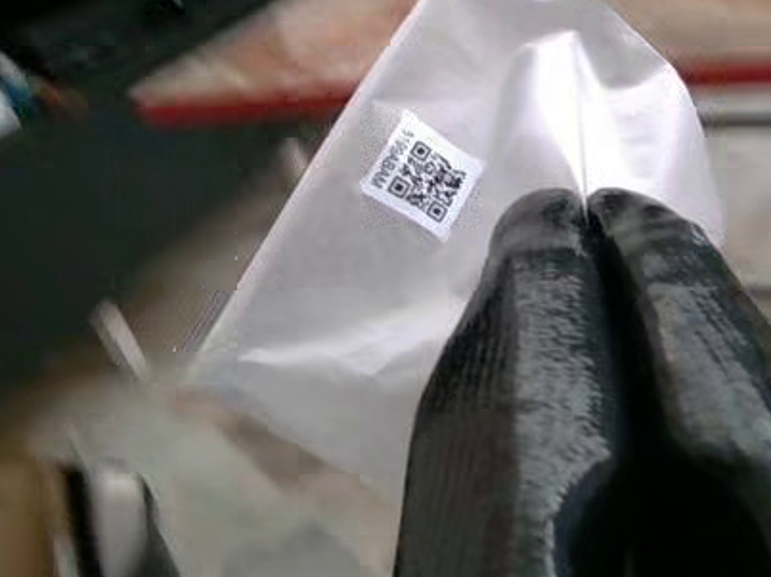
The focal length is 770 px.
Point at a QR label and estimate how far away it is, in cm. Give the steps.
Position in the image: (423, 174)
Endpoints: (381, 149), (464, 199)
Size in pixels = sqrt((464 - 381)**2 + (199 - 149)**2) = 97 px
Actual size ~ 1.4 cm
Depth = focal length * actual size / size in pixels = 770 * 1.4 / 97 = 11.1 cm
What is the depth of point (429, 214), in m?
0.112
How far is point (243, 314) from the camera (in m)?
0.099
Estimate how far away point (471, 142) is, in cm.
12.0
